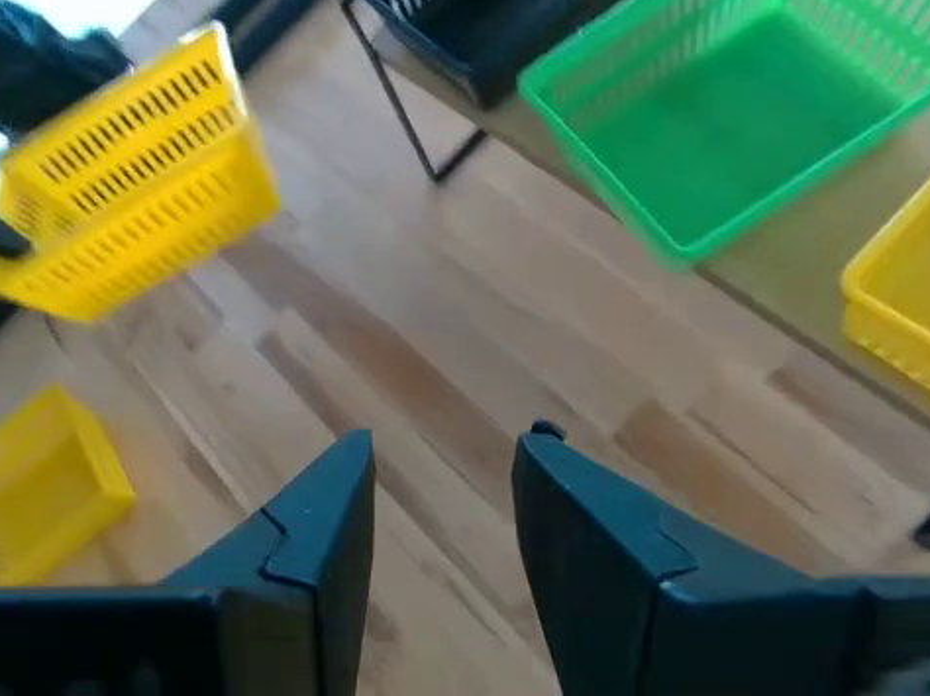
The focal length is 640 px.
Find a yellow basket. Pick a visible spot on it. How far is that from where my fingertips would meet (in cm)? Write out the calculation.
Where the fingertips would meet: pixel (447, 453), depth: about 10.9 cm
Yellow basket: pixel (142, 198), depth: about 29.5 cm
Forward = object depth - fingertip depth = 29.5 - 10.9 = 18.6 cm
Right of the fingertips: about -12.3 cm
Down from the fingertips: about -8.6 cm
Distance = sqrt(forward^2 + right^2 + down^2) = sqrt(18.6^2 + (-12.3)^2 + (-8.6)^2) = 23.9 cm
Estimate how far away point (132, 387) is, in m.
0.54
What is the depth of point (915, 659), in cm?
3.6
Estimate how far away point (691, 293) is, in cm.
43.2
